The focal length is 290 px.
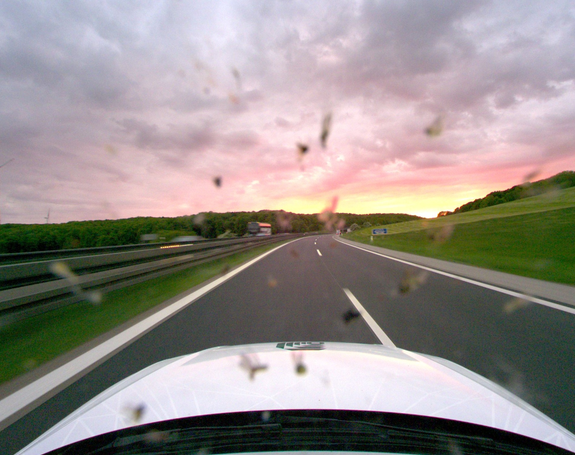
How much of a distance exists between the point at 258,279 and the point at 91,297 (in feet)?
14.8

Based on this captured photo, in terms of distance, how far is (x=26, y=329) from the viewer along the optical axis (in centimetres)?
439

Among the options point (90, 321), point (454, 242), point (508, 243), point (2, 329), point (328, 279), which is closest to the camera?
point (2, 329)

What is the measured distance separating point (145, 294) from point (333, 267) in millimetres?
7379

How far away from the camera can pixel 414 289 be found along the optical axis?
7.44 metres

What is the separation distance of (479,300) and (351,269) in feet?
19.5

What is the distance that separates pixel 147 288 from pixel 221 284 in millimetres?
2011

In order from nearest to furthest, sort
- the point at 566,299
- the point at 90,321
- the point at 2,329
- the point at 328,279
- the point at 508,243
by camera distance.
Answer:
the point at 2,329, the point at 90,321, the point at 566,299, the point at 328,279, the point at 508,243

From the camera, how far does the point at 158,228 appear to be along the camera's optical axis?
167ft

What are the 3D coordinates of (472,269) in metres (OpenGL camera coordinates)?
(7.09, -1.57, -11.07)

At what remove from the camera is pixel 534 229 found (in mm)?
31289

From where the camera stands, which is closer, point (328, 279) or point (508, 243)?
point (328, 279)

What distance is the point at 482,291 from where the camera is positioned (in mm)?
7033

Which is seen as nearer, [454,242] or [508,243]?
[508,243]

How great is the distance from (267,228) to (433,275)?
62.0m

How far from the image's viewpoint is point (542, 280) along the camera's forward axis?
27.2 feet

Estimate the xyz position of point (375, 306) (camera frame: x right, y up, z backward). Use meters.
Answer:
(1.76, -1.56, -5.84)

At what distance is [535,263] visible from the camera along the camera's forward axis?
439 inches

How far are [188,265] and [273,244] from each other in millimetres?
22885

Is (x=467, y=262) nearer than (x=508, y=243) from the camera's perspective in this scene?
Yes

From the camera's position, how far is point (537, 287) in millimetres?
7366

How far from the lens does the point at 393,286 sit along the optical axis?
7805 mm

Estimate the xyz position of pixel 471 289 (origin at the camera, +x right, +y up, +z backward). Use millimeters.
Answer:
(4689, -1553, -7334)
